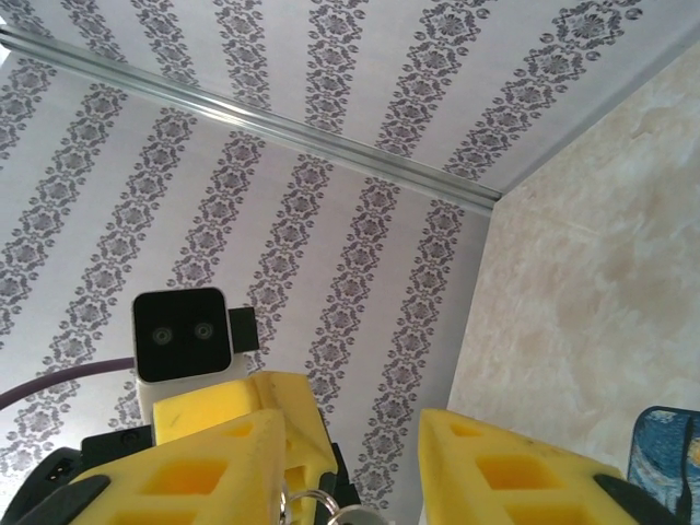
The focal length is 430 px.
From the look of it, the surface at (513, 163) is 71.7 centimetres from the camera.
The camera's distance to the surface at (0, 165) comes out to 74.2 centimetres.
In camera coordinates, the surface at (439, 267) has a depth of 80.4 centimetres.
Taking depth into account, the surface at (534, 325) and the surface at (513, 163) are 32.8 centimetres apart.
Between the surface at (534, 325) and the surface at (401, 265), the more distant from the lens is the surface at (401, 265).
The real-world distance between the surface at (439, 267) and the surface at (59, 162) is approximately 70.8 centimetres.
